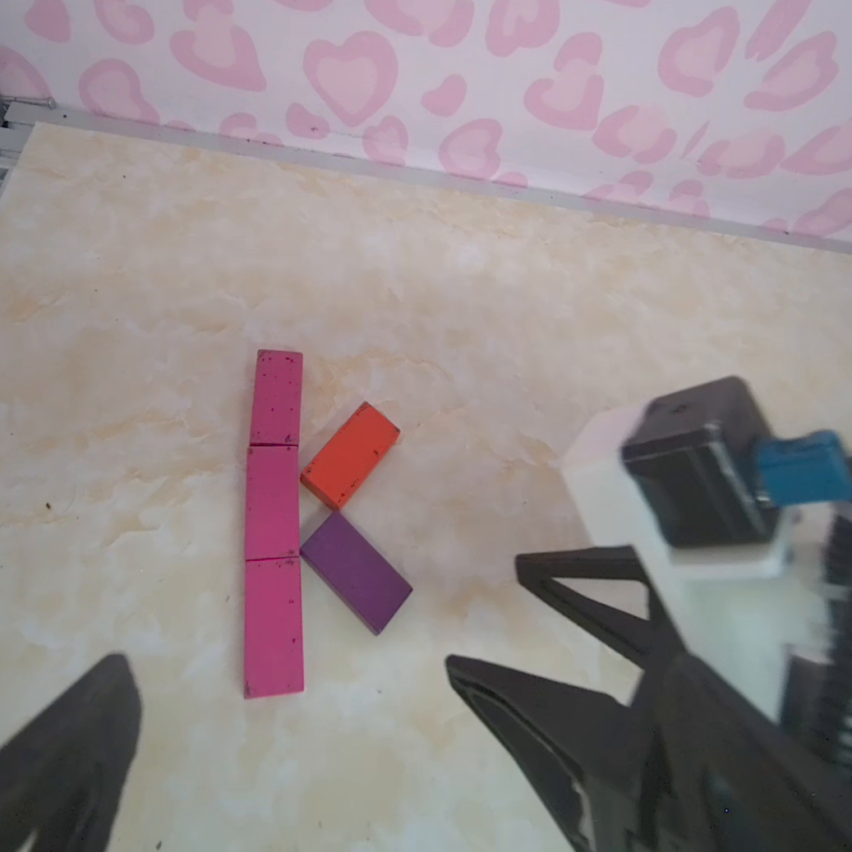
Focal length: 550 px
[request] how much further does the gripper need to advance to be level with the red block seen at (351, 454)
In cm, please. Leave out the unit.
[reply] 21.3
[request] To get my fingers lined up with the red block seen at (351, 454), which way and how far do I move sideways in cm?
[reply] left by 3.0
[request] Project the fingertip-to-purple block seen at (355, 574) vector onto the approach axis: how long is it in cm? Leave out the unit.
[reply] 15.8
[request] Sideways distance, fingertips to the purple block seen at (355, 574) in cm?
[reply] left by 2.4
